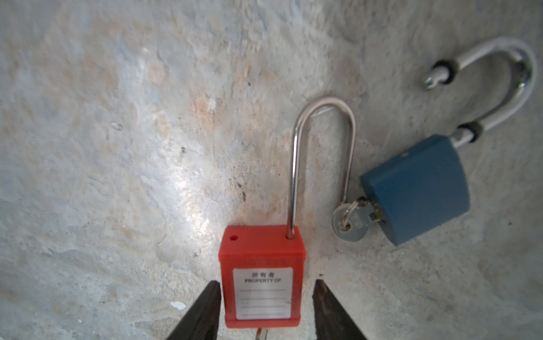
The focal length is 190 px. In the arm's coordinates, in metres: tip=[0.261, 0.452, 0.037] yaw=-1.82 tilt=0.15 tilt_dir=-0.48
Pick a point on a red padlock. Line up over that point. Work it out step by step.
Red padlock: at (262, 250)
Spot straight below the gripper: (259, 293)
Gap right in the image: about 0.001 m
Gap up in the image: about 0.025 m
Image right, in the arm's axes = (cos(yaw), sin(yaw)) = (cos(-1.82), sin(-1.82)) = (-0.247, -0.969)
Image up, in the arm's axes = (-sin(yaw), cos(yaw)) = (0.969, -0.247)
Move = gap right * image right + gap up * image up = 0.001 * (-0.247, -0.969) + 0.025 * (0.969, -0.247) = (0.024, -0.007) m
New position = tip + move = (0.261, 0.452) + (0.024, -0.007) = (0.285, 0.445) m
Distance to move = sqrt(0.024^2 + (-0.007)^2) = 0.025 m
Lined up already (within 0.02 m)? 0.025 >= 0.02, so no
